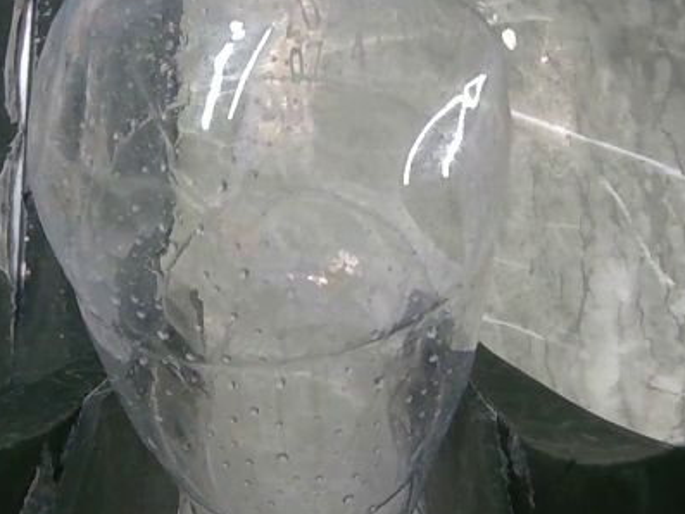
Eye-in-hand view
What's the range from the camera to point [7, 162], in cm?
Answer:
About 27.8 cm from the camera.
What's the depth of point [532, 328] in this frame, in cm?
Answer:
Depth: 25.6 cm.
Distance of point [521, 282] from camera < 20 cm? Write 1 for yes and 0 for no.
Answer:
0
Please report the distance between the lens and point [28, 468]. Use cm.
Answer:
About 6.4 cm.
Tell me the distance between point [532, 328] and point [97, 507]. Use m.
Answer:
Around 0.201 m.
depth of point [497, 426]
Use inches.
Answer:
Its depth is about 3.1 in.
